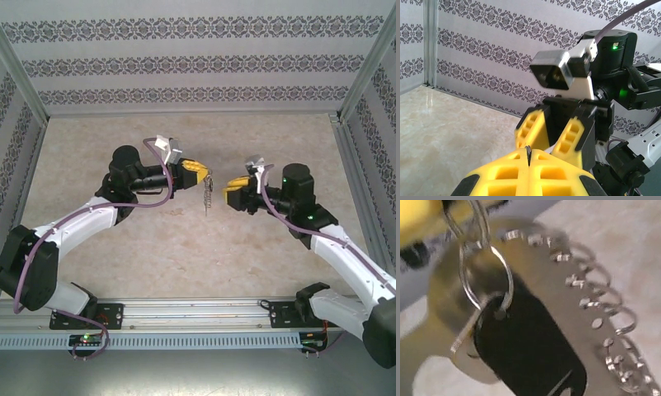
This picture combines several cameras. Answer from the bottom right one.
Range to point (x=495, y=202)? Estimated at 12.7 cm.
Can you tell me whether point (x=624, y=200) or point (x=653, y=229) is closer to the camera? Point (x=653, y=229), it seems.
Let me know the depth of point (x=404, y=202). The depth is 10.3 cm.
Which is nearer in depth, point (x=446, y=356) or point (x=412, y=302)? Point (x=446, y=356), I think.
